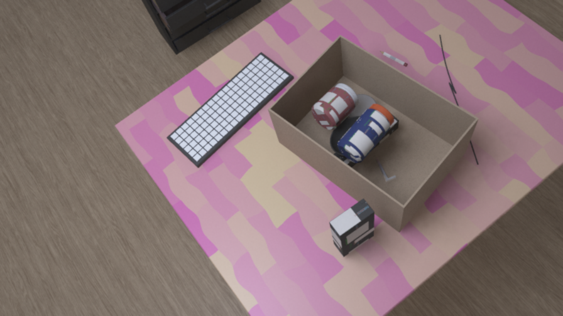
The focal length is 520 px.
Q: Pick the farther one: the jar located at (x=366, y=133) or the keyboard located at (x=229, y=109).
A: The keyboard.
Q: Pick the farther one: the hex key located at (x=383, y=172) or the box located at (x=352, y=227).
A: The hex key.
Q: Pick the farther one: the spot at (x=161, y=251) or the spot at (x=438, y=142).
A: The spot at (x=161, y=251).
